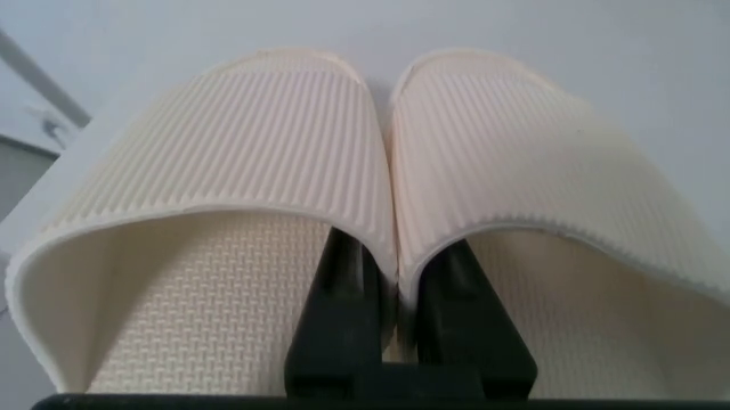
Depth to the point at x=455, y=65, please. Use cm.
16.2 cm
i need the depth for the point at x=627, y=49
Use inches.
9.9 in
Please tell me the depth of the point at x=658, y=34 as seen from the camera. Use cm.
25.9 cm
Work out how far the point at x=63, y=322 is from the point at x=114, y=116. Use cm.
18.0 cm
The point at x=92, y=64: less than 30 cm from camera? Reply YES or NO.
NO
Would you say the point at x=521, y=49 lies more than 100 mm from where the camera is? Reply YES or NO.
YES
